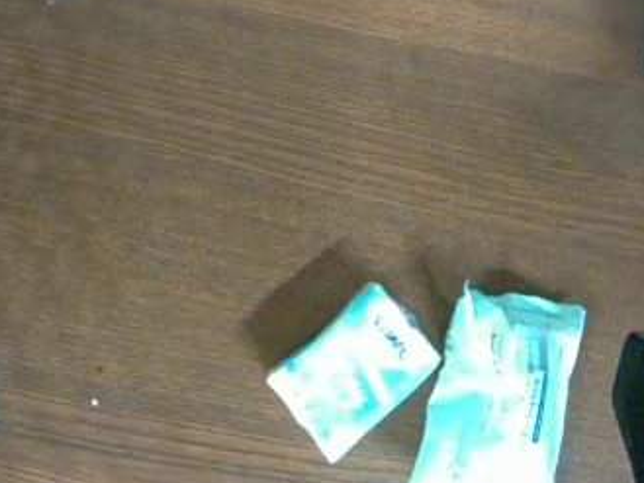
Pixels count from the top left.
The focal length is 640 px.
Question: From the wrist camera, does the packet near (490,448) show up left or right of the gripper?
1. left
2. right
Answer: 2. right

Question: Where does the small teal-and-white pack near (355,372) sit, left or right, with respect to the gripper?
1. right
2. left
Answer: 1. right

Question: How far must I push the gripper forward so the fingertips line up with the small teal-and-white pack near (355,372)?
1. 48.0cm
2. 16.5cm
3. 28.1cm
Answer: 2. 16.5cm

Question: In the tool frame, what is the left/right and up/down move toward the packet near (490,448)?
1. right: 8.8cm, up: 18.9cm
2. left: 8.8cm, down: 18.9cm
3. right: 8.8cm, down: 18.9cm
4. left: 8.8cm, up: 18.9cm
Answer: 3. right: 8.8cm, down: 18.9cm

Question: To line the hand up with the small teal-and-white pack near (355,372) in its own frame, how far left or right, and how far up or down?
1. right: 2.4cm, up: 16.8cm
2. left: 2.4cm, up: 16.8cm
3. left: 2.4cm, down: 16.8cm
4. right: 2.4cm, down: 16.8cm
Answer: 4. right: 2.4cm, down: 16.8cm

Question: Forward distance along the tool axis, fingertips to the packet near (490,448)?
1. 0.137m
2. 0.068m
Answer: 1. 0.137m

